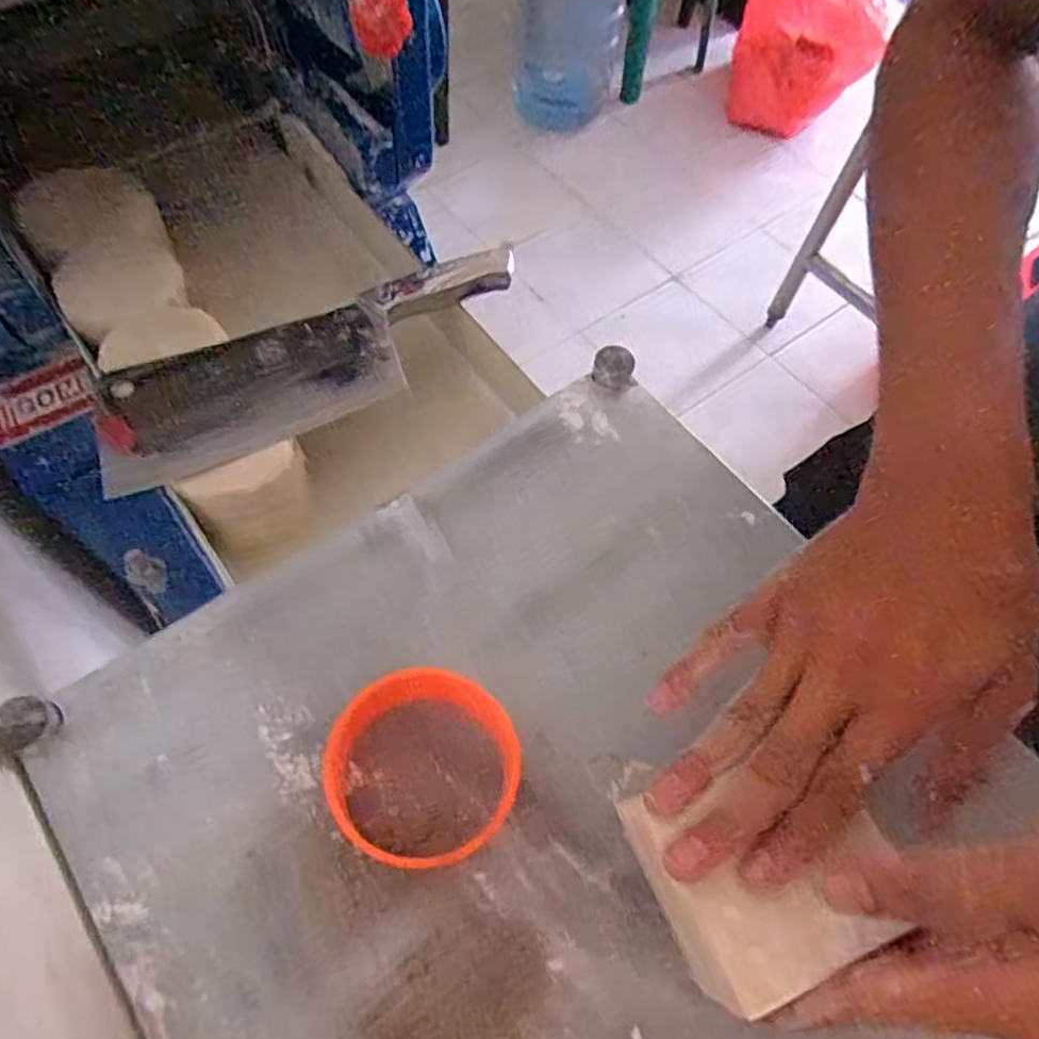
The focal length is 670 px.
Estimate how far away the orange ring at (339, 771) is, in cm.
30.0
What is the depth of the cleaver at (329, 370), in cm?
44.1
